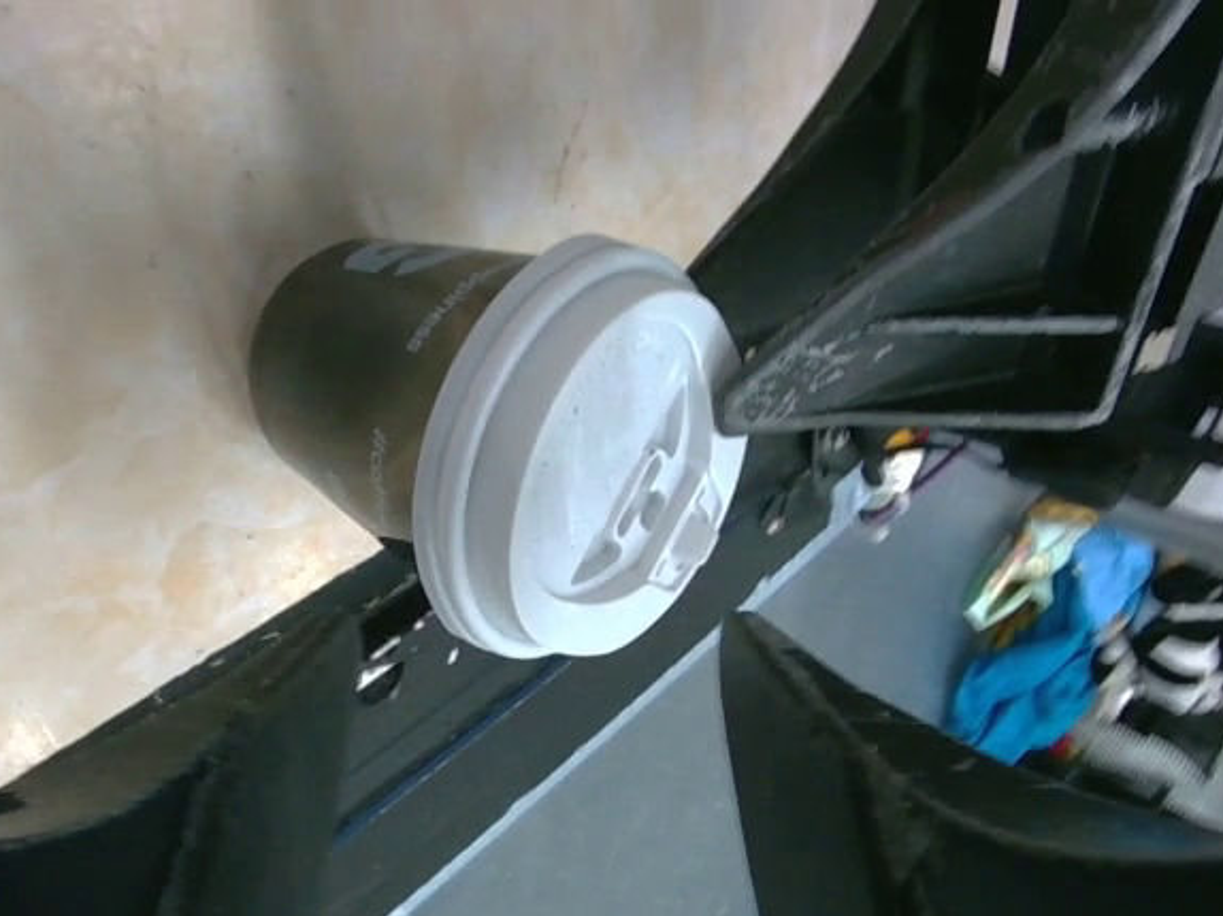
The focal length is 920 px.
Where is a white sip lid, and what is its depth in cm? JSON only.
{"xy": [578, 467], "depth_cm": 17.5}
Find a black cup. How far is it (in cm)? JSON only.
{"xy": [371, 309], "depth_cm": 19.6}
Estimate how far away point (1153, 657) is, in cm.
83.5
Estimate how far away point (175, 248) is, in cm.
21.2
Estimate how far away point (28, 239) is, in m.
0.19
